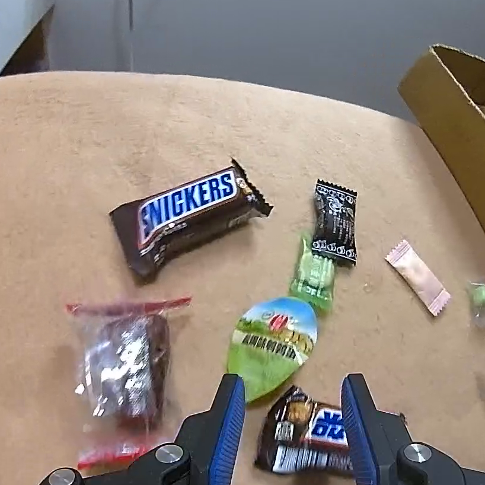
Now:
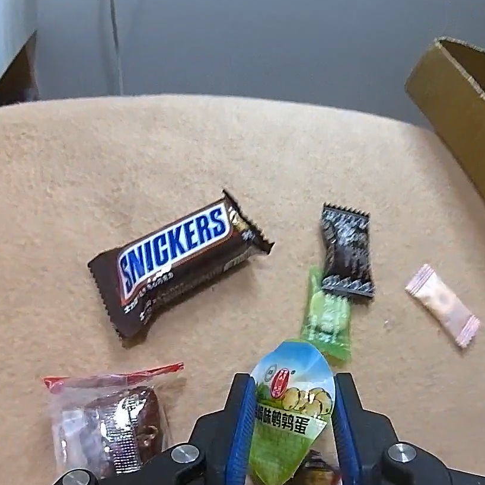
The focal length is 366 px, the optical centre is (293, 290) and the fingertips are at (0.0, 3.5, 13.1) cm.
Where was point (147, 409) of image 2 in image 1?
[155, 334]
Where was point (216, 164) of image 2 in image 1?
[225, 139]
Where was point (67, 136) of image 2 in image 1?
[94, 104]
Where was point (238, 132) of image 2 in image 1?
[246, 113]
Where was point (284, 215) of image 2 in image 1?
[282, 186]
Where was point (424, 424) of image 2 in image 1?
[395, 378]
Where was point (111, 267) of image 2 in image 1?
[132, 216]
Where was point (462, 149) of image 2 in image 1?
[445, 145]
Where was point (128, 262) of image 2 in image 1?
[148, 212]
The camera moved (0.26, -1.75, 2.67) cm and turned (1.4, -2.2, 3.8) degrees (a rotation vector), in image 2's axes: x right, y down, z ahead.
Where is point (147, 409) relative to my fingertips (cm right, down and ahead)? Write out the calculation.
In image 1: (155, 334)
Lens distortion: too large to triangulate
Depth by eye ≈ 11.1 cm
Right of the camera ≈ -4.9 cm
Down from the camera ≈ 4.0 cm
Offset = (right, down, depth) - fingertips = (-4.9, 4.0, 11.1) - (0.0, 3.5, 13.1) = (-4.9, 0.5, -2.0) cm
Between the fingers? maybe
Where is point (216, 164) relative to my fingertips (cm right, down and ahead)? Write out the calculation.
In image 1: (225, 139)
Lens distortion: too large to triangulate
Depth by eye ≈ 18.8 cm
Right of the camera ≈ -4.2 cm
Down from the camera ≈ -6.9 cm
Offset = (right, down, depth) - fingertips = (-4.2, -6.9, 18.8) - (0.0, 3.5, 13.1) = (-4.2, -10.4, 5.7) cm
Between the fingers? no
